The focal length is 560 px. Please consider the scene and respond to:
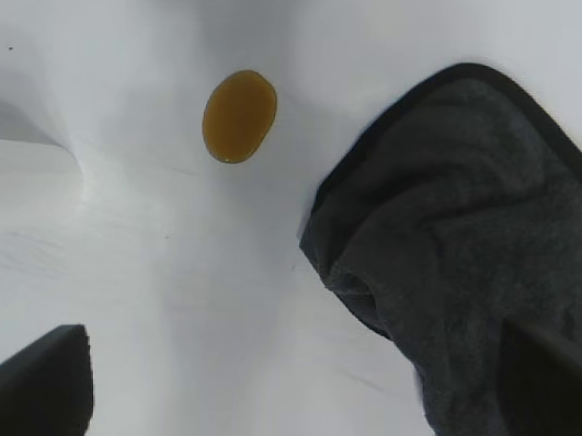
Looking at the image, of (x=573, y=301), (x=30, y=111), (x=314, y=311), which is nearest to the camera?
(x=573, y=301)

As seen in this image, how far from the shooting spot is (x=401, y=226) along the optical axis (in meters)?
0.27

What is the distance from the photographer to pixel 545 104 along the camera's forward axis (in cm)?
26.4

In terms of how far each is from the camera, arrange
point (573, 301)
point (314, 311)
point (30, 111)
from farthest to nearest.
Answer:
point (30, 111) > point (314, 311) > point (573, 301)

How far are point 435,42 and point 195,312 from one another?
201 millimetres

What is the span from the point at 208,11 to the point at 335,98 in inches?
3.74

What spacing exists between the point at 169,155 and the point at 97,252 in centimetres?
8.1

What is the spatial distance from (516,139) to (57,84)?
282 millimetres

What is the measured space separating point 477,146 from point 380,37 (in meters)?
0.08

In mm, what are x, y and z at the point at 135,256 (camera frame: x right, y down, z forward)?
(-97, 24, 350)

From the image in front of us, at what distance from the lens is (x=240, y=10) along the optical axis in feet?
1.05

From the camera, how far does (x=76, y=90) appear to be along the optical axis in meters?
0.36

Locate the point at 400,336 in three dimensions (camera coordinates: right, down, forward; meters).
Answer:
(0.050, 0.054, 0.256)

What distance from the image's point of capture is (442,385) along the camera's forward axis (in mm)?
268

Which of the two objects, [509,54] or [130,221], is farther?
[130,221]

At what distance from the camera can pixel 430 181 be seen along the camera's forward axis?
0.902 feet

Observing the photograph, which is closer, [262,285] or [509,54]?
[509,54]

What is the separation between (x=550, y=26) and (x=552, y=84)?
27 millimetres

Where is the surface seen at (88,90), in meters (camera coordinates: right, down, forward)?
(-0.129, -0.082, 0.360)

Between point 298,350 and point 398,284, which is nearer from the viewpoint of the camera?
point 398,284

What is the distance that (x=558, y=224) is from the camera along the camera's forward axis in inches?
9.93

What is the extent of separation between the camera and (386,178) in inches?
11.20

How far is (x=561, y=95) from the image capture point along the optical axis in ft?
0.86
